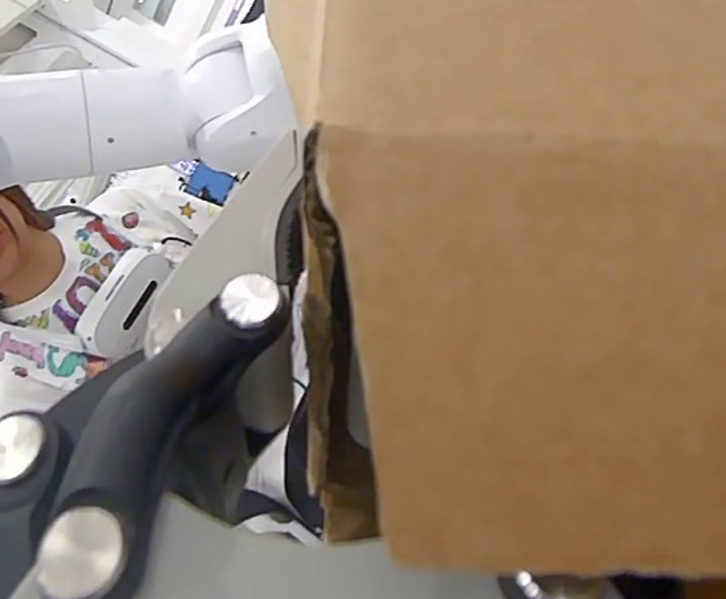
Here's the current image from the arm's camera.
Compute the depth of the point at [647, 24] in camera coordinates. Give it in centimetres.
It's roughly 7.5cm from the lens.

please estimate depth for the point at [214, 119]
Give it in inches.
The point at [214, 119] sits about 19.9in away.

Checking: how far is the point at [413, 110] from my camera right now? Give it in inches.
I'd estimate 2.3in.

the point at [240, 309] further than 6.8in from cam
no

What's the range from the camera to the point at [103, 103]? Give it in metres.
0.477m or so.

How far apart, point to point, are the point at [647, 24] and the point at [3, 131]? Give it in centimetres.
I get 50.2cm.

